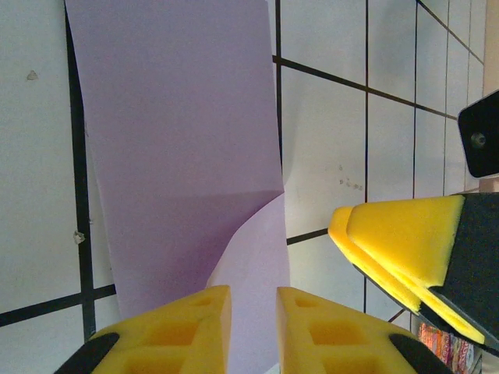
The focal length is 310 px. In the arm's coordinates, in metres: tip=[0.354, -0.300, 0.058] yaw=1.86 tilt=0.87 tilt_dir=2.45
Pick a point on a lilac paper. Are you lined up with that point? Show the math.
Lilac paper: at (253, 262)
Spot straight below the gripper: (172, 269)
Error right in the image ~ 0.046 m
Error up in the image ~ -0.005 m, after correcting for the viewing angle (in raw pixels, the point is above the landing spot)
Image right, in the arm's axes = (cos(yaw), sin(yaw)) = (cos(1.86), sin(1.86)) = (-0.285, 0.958)
Image up, in the arm's axes = (-sin(yaw), cos(yaw)) = (-0.958, -0.285)
Move = error right * image right + error up * image up = 0.046 * (-0.285, 0.958) + (-0.005) * (-0.958, -0.285) = (-0.008, 0.045) m
Goal = tip + move = (0.354, -0.300) + (-0.008, 0.045) = (0.346, -0.255) m
Distance to move = sqrt((-0.008)**2 + 0.045**2) = 0.046 m
Lined up (within 0.02 m)? 0.046 >= 0.02, so no
